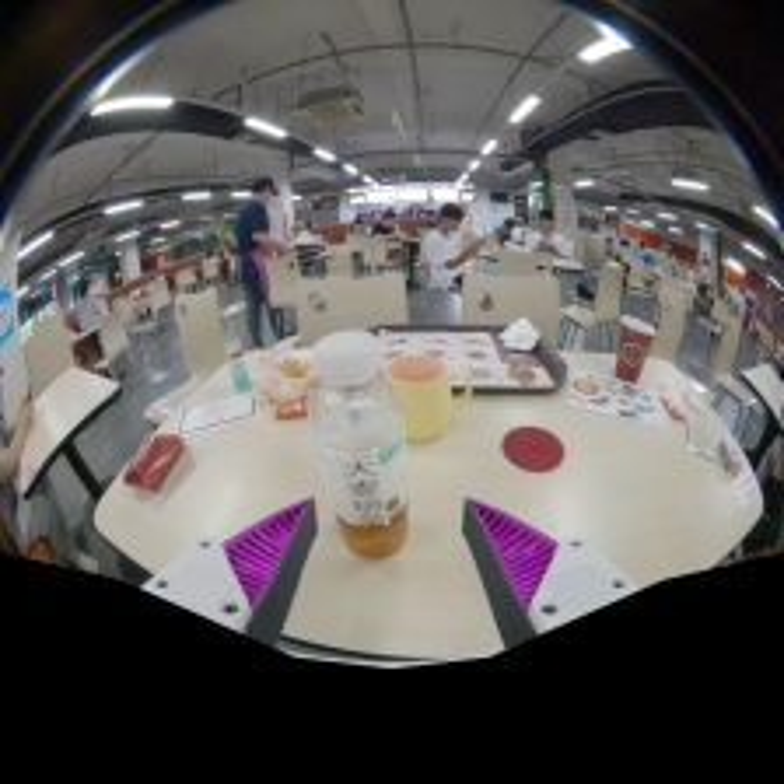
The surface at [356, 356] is 20 centimeters above the table.
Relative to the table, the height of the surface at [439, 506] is 0 centimeters.
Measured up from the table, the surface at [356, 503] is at 9 centimeters.
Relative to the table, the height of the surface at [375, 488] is 11 centimeters.
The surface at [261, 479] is 0 centimeters above the table.
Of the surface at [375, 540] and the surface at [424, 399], the surface at [375, 540] is lower.
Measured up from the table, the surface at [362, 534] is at 5 centimeters.
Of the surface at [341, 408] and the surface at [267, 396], the surface at [267, 396] is lower.
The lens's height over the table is 27 centimeters.
